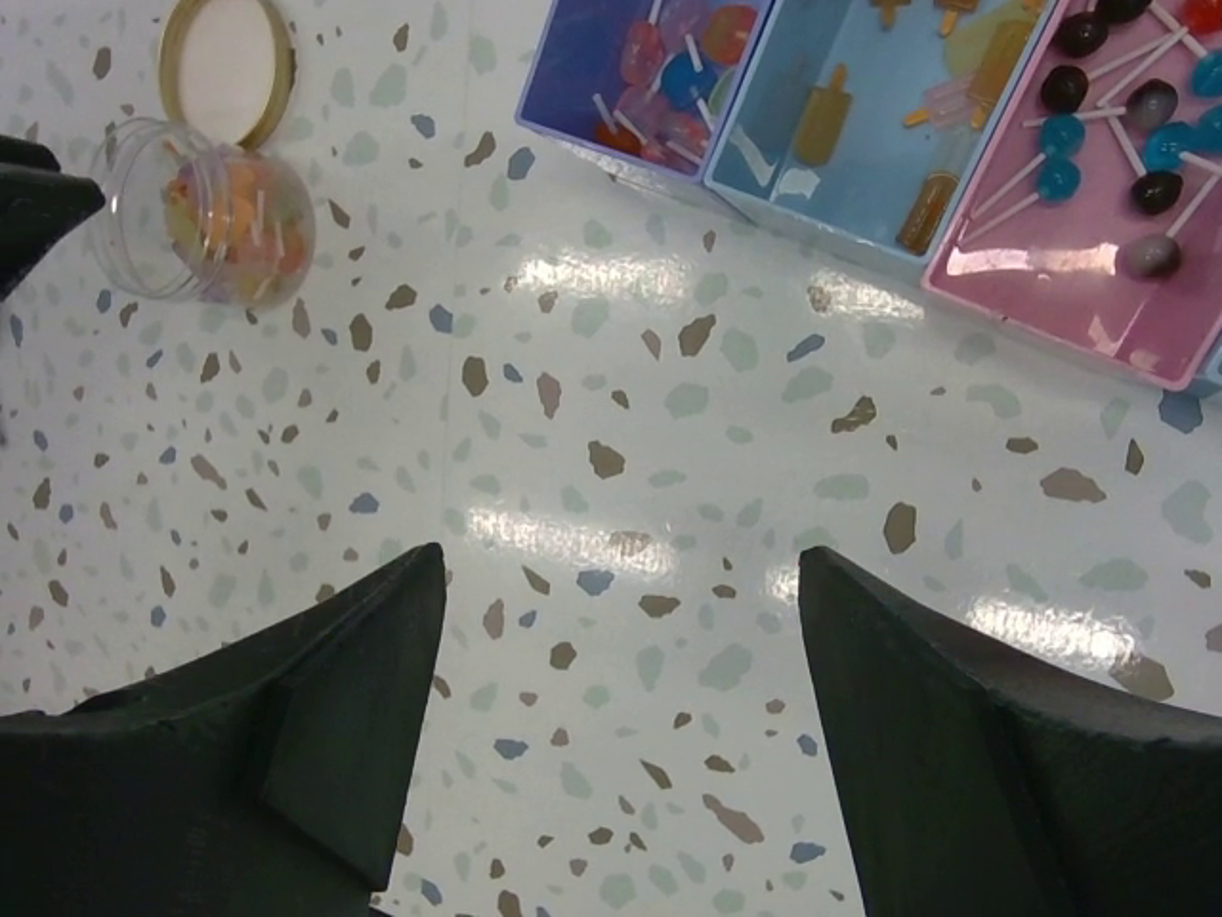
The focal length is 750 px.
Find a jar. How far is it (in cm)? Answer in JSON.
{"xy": [201, 220], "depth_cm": 33.4}
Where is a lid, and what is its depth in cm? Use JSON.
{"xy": [226, 67], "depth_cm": 39.3}
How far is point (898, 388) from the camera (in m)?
0.290
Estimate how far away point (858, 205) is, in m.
0.283
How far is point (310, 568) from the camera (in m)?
0.413
